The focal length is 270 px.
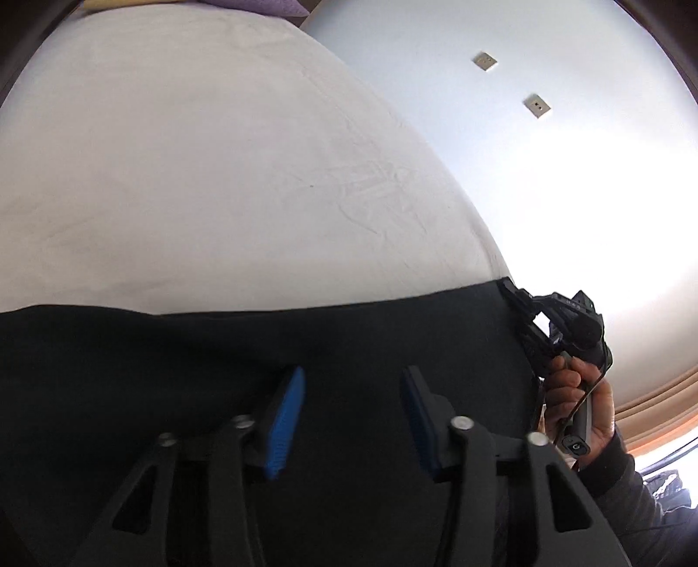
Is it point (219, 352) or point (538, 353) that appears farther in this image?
point (538, 353)

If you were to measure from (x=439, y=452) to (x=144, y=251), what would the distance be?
13.4cm

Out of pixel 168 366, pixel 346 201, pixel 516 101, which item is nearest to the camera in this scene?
pixel 168 366

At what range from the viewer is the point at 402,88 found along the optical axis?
1194mm

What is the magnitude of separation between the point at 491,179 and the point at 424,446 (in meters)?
1.367

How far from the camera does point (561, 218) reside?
92.0 centimetres

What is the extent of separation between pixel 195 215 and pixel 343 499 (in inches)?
5.91

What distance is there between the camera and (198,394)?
8.8cm

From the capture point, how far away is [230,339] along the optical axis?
0.332ft

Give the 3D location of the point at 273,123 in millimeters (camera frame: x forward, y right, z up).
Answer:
(170, -57, 134)

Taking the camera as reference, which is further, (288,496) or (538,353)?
(538,353)

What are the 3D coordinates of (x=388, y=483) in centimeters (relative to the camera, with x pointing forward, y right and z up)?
(10.3, 2.0, -8.9)

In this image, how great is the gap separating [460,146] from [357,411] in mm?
1422

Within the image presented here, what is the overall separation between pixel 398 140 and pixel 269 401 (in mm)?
311

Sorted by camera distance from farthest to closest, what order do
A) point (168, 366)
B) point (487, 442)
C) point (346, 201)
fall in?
point (346, 201) → point (168, 366) → point (487, 442)

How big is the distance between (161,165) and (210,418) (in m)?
0.125

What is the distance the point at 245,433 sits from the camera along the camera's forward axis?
2.65 inches

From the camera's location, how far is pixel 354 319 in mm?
143

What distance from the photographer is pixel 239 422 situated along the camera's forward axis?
0.072m

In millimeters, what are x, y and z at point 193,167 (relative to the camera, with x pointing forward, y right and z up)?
(114, -83, 69)

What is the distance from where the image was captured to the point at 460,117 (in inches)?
41.99

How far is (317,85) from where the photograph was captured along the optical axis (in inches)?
9.46

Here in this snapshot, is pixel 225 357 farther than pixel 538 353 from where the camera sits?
No
